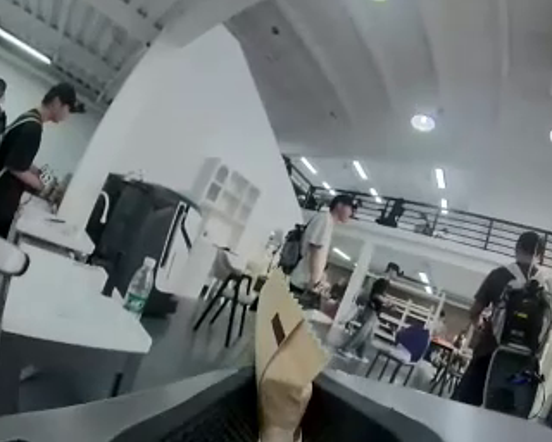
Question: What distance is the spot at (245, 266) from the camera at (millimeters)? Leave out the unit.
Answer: 4098

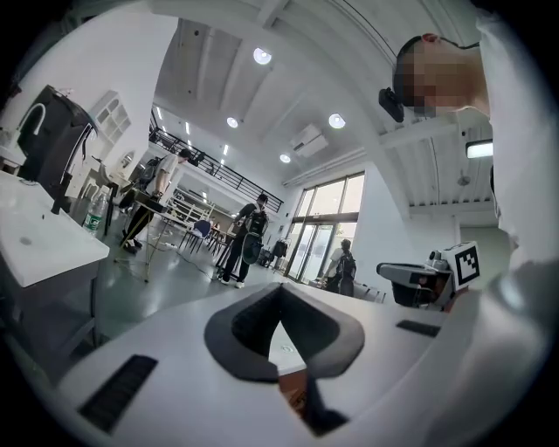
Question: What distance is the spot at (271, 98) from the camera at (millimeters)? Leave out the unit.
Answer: 4036

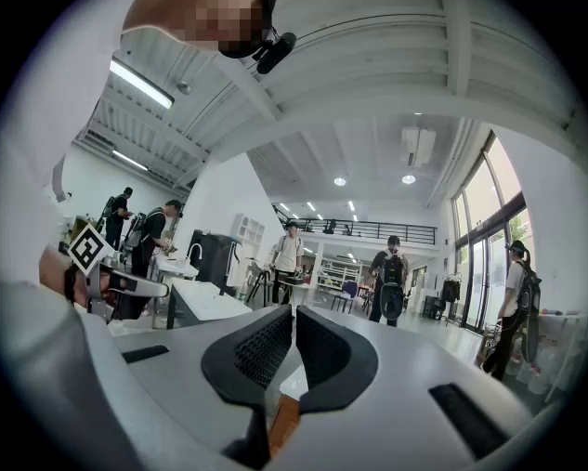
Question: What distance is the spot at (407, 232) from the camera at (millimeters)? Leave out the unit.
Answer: 4986

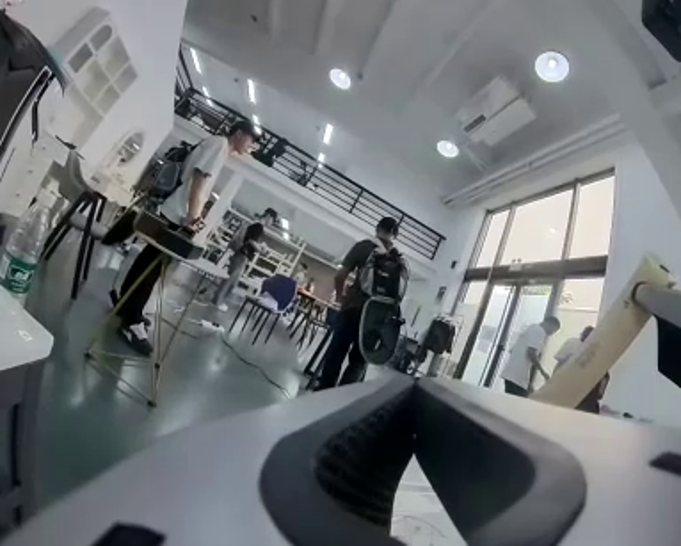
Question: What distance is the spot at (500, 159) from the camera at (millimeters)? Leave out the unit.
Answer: 5136

